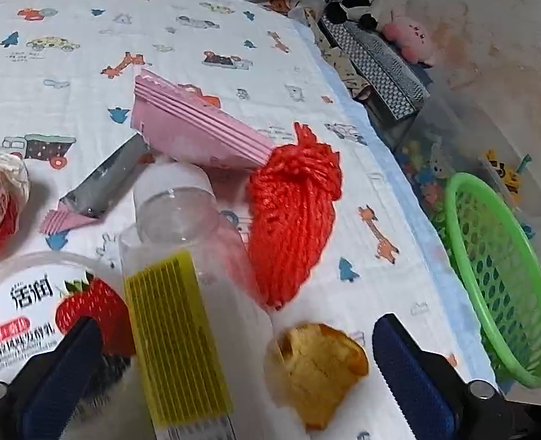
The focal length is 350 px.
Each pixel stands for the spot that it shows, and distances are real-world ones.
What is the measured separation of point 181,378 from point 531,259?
1.679 feet

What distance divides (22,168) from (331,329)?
6.76 inches

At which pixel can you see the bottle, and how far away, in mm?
[198,358], 109 mm

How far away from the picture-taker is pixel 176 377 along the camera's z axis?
108mm

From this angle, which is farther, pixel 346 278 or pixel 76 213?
pixel 346 278

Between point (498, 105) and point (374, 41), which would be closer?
point (498, 105)

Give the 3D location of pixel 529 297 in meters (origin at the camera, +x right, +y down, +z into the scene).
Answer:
(0.378, 0.109, 0.400)

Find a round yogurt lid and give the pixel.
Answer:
(35, 319)

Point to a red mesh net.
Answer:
(293, 215)

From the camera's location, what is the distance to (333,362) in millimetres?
165

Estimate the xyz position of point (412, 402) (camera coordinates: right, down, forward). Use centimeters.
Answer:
(4.0, 4.9, 8.2)

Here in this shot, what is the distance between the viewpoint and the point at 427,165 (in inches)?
33.68

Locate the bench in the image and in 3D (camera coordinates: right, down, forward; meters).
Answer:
(6, 72), at (-0.208, -0.120, 0.205)

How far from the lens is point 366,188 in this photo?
299mm

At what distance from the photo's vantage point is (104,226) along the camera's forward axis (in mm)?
178

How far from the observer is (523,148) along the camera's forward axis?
83.7cm

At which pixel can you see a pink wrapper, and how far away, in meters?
(195,129), 0.130 meters

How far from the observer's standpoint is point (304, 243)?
0.19 m

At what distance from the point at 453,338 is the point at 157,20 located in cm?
42.6

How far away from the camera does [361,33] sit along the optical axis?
109.7 centimetres

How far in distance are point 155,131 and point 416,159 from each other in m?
0.88

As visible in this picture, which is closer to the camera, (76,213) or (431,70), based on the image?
(76,213)
